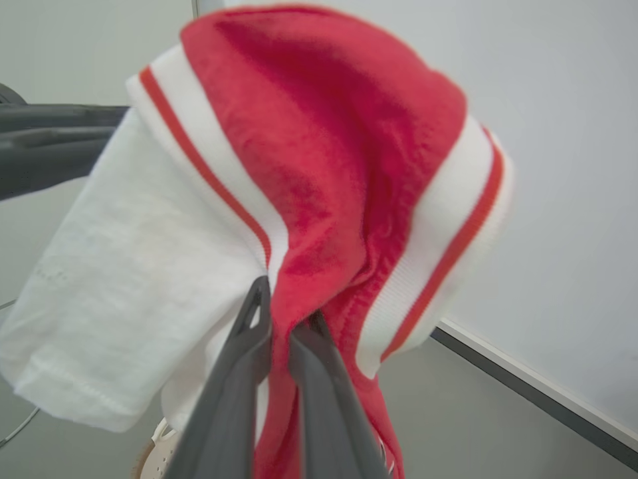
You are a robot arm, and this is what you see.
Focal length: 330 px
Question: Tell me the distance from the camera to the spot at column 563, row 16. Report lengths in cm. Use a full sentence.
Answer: The z-distance from the camera to the spot at column 563, row 16 is 44.9 centimetres.

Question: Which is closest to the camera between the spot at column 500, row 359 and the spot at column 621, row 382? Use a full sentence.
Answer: Weighing the spot at column 500, row 359 against the spot at column 621, row 382 for camera distance, the nearer is the spot at column 621, row 382.

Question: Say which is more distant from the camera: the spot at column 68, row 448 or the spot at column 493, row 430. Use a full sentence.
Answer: Between the spot at column 493, row 430 and the spot at column 68, row 448, the one that lies farther from the camera is the spot at column 493, row 430.

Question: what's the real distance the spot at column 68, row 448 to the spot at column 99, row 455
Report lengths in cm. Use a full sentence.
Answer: The actual distance between the spot at column 68, row 448 and the spot at column 99, row 455 is close to 5.3 centimetres.

